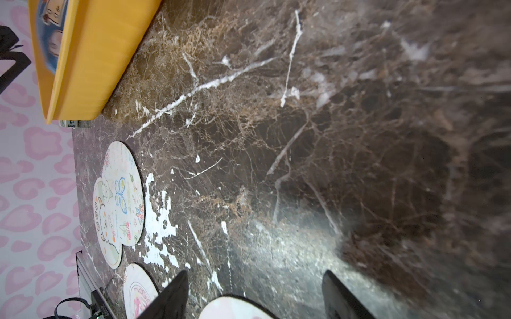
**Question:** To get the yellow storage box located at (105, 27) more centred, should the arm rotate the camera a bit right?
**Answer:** no

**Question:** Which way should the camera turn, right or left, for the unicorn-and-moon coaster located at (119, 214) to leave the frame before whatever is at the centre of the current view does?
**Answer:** right

